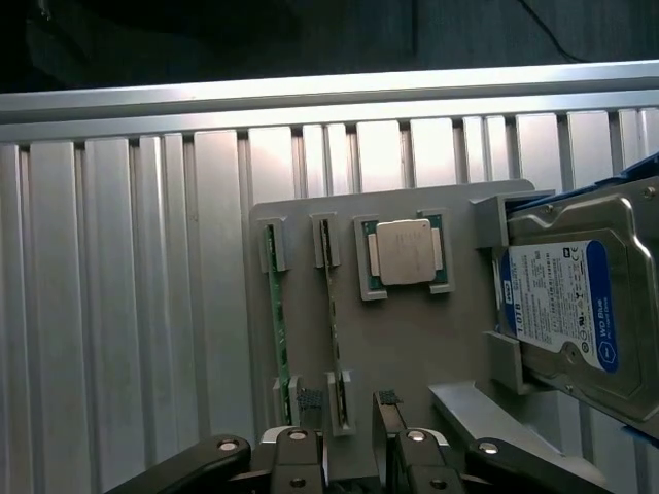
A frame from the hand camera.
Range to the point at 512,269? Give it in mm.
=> Its depth is about 255 millimetres.
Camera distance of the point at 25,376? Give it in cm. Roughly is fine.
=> 29 centimetres, roughly.
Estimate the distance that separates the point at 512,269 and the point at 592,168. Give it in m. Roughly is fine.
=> Around 0.12 metres, point to point.
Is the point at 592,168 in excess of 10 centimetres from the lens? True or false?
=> true
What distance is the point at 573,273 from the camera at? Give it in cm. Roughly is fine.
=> Around 20 centimetres.
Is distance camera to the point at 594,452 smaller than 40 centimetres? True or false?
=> true
